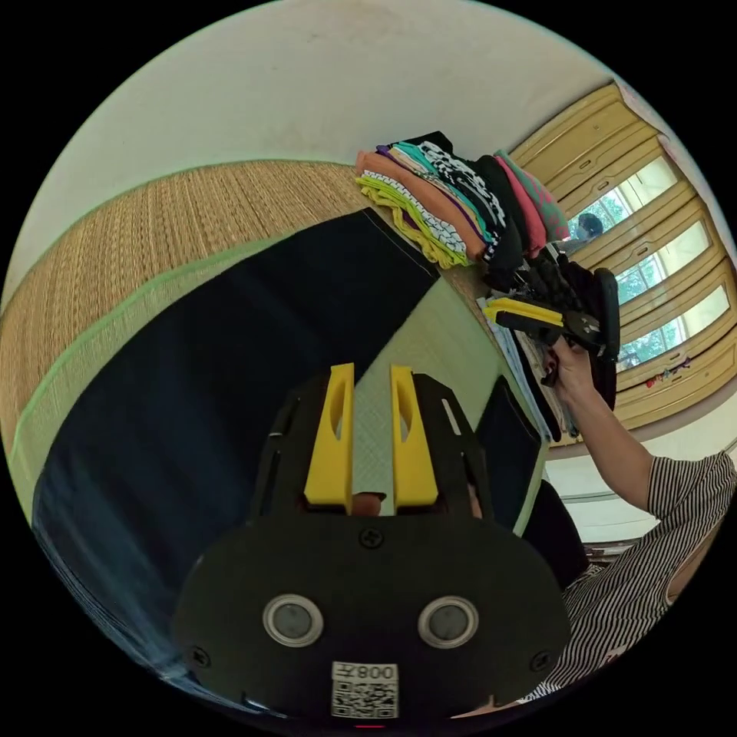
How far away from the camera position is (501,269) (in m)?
0.446

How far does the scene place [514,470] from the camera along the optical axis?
412 millimetres

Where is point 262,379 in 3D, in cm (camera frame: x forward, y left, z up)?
(23.1, 12.8, -0.4)

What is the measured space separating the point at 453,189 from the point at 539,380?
563 millimetres

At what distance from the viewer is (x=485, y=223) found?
0.413 m

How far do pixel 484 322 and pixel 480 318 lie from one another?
0.016 m

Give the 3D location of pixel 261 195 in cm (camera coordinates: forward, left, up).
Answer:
(31.4, 22.9, 37.1)

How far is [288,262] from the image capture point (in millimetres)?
295

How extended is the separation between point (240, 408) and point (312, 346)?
0.119 m

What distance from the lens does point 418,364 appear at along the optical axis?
0.362 m

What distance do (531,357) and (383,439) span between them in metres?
0.488

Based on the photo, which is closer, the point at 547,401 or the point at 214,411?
the point at 214,411

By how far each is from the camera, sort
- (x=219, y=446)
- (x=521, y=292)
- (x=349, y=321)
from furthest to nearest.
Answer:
(x=521, y=292) → (x=349, y=321) → (x=219, y=446)

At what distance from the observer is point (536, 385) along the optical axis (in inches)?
20.42

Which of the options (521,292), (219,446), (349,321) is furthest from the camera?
(521,292)

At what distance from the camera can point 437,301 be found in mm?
458

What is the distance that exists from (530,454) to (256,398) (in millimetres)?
632

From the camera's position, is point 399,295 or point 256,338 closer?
point 256,338

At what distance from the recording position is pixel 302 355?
266mm

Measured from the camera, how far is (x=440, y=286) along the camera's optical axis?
1.595 feet

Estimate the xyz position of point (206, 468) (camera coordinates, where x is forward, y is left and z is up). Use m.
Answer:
(0.171, 0.172, -0.095)

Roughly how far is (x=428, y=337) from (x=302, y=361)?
9.65 inches
